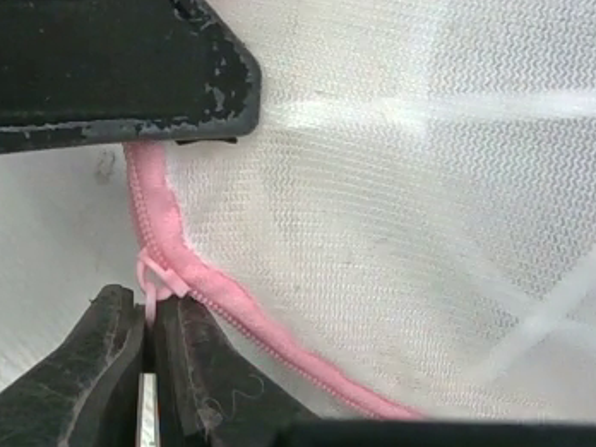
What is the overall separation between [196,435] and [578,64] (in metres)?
0.094

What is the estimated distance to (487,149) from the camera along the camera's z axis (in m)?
0.137

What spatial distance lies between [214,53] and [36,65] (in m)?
0.030

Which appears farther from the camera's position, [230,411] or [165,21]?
[165,21]

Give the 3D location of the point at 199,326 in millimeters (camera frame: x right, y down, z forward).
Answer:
(-16, 16, 118)

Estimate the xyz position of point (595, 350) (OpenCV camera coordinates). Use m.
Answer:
(0.053, 0.023, 0.149)

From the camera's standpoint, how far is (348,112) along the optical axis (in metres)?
0.136

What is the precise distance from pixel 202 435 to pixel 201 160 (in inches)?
2.86

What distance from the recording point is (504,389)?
0.497ft

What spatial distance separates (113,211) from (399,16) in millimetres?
135

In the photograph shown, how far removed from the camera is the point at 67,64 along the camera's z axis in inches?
4.17

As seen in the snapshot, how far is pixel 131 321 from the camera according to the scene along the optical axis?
0.406 ft

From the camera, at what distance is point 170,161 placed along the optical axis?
0.457 ft

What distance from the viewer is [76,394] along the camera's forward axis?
8.7 centimetres

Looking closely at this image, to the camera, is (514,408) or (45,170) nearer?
(514,408)

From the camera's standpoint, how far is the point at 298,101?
13.7cm

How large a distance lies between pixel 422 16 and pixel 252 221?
47mm

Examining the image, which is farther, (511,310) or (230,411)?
(511,310)

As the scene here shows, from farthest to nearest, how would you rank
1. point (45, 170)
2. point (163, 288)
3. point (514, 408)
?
1. point (45, 170)
2. point (514, 408)
3. point (163, 288)

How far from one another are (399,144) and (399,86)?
0.40 inches

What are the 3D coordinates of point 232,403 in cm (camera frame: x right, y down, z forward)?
(-0.8, 2.1, 8.8)

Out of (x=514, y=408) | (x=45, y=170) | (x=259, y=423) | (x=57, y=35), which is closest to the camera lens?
(x=259, y=423)

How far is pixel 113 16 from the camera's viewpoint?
10.8 centimetres
